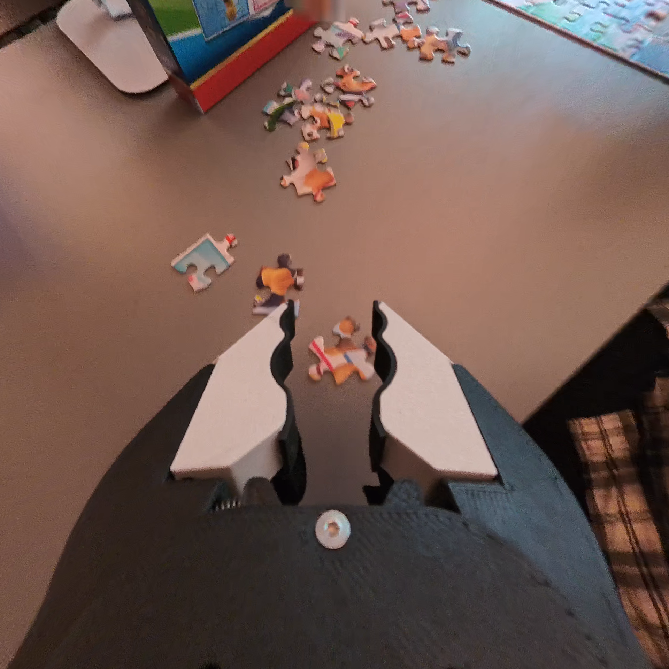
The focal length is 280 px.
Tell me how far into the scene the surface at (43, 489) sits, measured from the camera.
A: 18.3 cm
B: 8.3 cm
A
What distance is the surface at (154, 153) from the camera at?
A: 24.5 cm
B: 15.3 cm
A
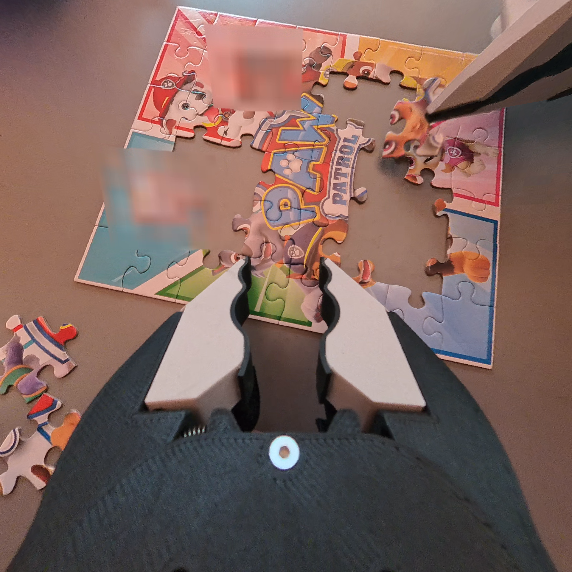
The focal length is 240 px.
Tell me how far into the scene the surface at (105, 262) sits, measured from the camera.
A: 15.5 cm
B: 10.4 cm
A
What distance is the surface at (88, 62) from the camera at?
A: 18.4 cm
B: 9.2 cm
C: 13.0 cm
A
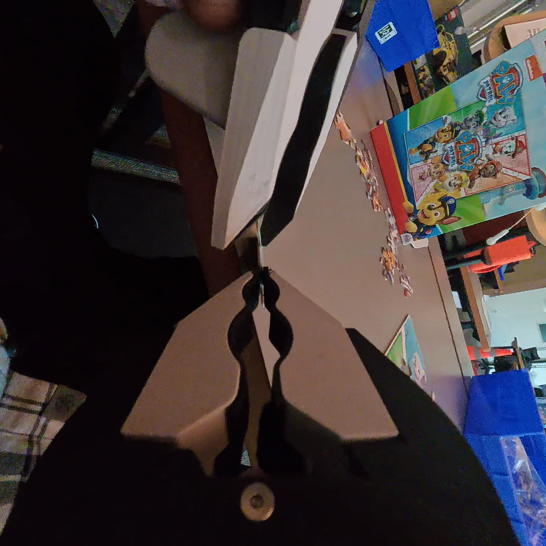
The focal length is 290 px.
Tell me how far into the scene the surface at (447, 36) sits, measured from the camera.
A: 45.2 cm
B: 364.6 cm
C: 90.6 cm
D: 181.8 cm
D
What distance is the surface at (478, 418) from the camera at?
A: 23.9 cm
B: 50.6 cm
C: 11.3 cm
B
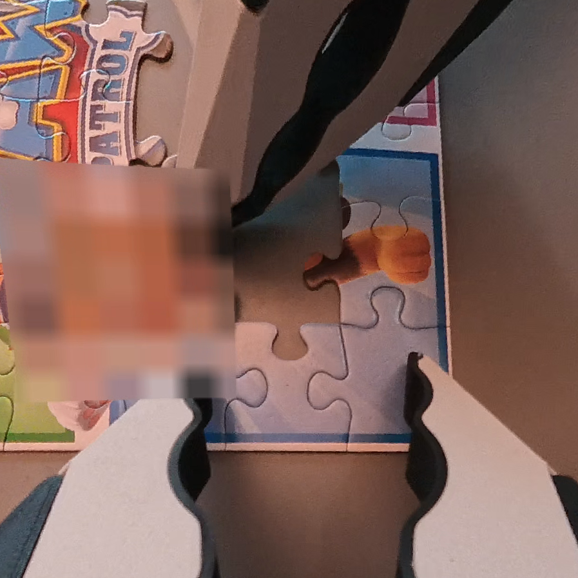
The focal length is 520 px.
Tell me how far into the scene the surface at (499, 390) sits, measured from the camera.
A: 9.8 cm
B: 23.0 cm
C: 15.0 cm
C
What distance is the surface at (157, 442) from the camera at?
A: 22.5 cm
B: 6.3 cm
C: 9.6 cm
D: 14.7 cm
C
